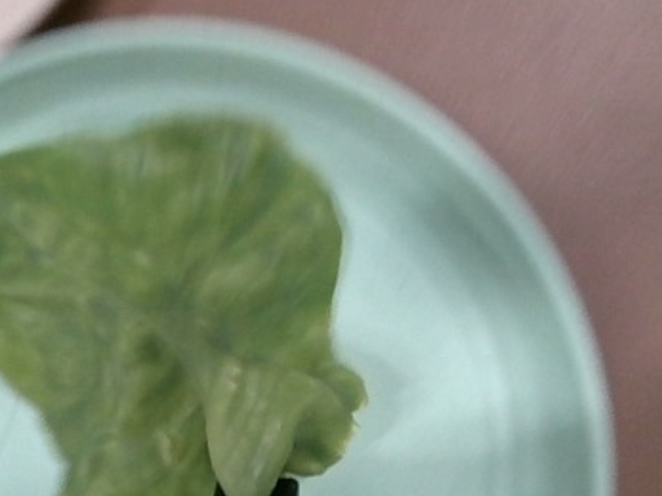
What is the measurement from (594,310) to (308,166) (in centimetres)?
8.1

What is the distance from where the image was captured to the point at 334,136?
182mm

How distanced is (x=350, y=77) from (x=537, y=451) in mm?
102

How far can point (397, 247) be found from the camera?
18.7 centimetres

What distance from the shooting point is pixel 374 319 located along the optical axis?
0.617ft

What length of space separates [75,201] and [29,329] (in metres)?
0.033

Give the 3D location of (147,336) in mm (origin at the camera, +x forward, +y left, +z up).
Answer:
(167, 42, -20)

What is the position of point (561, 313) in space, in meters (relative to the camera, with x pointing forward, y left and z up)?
(0.184, -0.057, -0.016)

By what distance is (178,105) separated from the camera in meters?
0.177

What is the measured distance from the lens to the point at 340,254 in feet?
0.584

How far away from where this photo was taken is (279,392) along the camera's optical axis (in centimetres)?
16.1

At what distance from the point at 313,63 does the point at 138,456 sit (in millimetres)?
99

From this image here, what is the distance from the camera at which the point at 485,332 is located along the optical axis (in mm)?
186

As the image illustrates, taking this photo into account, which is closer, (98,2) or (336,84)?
(336,84)

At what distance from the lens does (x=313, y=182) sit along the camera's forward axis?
178 mm

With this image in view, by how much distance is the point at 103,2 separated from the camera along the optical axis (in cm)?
19.4

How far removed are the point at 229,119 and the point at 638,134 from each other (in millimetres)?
104

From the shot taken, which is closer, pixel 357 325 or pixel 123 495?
pixel 123 495

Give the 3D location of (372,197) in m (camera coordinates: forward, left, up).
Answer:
(0.186, -0.010, 0.013)

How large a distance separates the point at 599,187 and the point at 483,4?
0.185 ft

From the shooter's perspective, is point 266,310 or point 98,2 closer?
point 266,310
